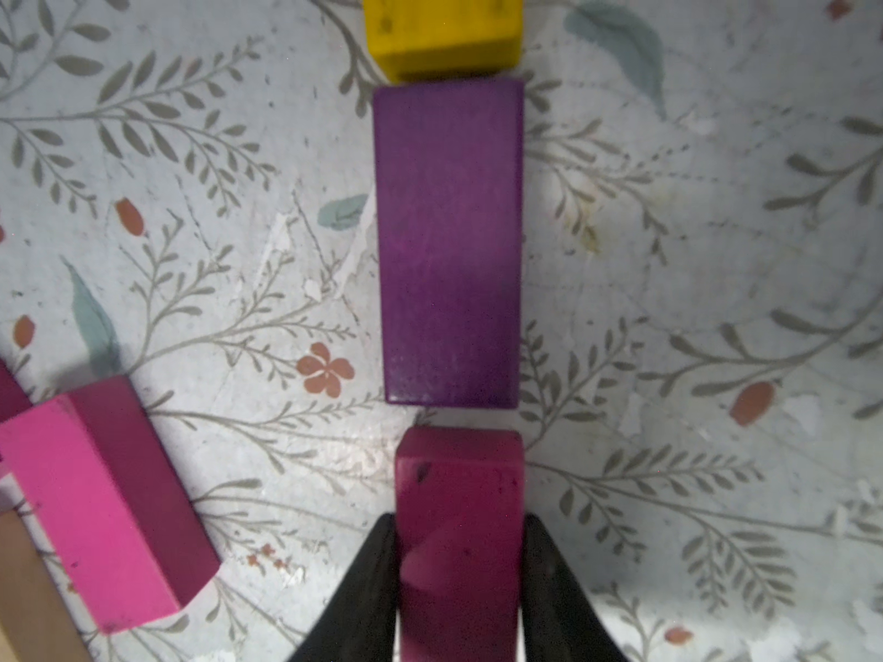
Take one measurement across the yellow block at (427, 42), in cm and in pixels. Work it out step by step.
Physical size ≈ 2.8 cm
Opposite edges: (366, 42), (521, 42)
Size in pixels = 521 - 366 = 155 px
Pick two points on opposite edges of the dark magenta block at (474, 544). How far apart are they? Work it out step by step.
Physical size ≈ 2.7 cm
Opposite edges: (398, 544), (522, 544)
Size in pixels = 522 - 398 = 124 px
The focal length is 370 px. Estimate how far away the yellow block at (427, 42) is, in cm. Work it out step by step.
Distance from the camera = focal length * physical size / size in pixels = 370 * 2.8 / 155 = 6.7 cm
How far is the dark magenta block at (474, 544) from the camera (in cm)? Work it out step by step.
Distance from the camera = focal length * physical size / size in pixels = 370 * 2.7 / 124 = 8.1 cm
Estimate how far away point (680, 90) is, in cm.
7.5
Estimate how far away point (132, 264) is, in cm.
9.8
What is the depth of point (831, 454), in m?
0.084
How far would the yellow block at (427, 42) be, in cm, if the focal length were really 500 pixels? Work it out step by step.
Distance from the camera = focal length * physical size / size in pixels = 500 * 2.8 / 155 = 9.0 cm
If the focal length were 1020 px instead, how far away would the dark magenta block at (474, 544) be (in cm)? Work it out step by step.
Distance from the camera = focal length * physical size / size in pixels = 1020 * 2.7 / 124 = 22.2 cm
